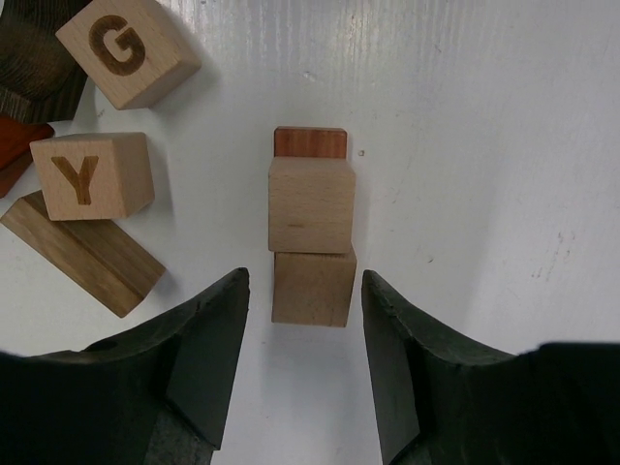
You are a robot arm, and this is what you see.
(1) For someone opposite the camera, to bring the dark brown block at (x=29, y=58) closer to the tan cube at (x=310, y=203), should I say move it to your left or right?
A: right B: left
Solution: B
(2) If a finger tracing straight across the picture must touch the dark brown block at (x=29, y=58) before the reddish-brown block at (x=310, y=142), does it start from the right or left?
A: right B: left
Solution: B
